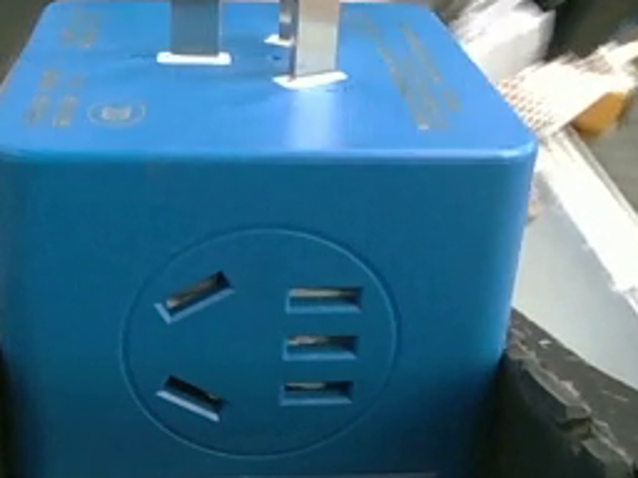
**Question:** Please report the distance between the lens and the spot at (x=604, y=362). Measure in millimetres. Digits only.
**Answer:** 810

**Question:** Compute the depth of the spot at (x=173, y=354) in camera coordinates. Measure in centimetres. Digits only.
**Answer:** 10.9

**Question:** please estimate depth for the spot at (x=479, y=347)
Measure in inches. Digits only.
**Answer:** 4.5

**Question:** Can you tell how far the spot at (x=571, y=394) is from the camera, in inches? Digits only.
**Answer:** 4.0

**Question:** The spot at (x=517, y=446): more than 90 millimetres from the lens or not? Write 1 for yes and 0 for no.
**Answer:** 1

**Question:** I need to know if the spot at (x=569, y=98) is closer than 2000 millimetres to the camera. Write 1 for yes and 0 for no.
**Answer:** 1

